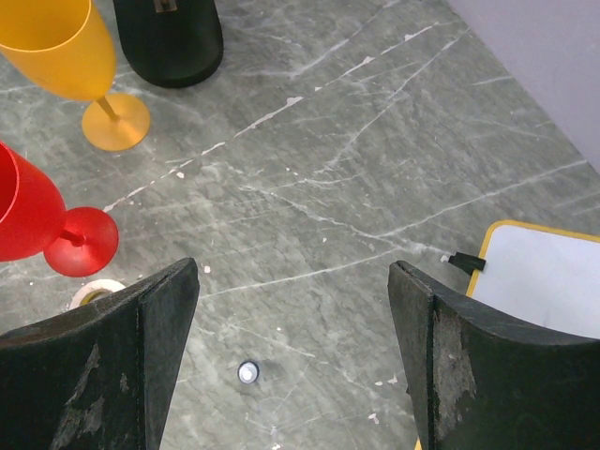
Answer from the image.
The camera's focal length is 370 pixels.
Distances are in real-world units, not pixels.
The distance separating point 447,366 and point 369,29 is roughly 20.0 inches.
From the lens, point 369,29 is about 19.6 inches away.
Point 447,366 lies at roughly 3.6 inches from the camera.
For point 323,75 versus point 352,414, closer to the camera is point 352,414.
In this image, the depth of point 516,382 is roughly 2.5 inches.
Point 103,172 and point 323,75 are 11.3 inches apart.
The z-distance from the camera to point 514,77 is 19.9 inches.
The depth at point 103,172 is 16.0 inches.
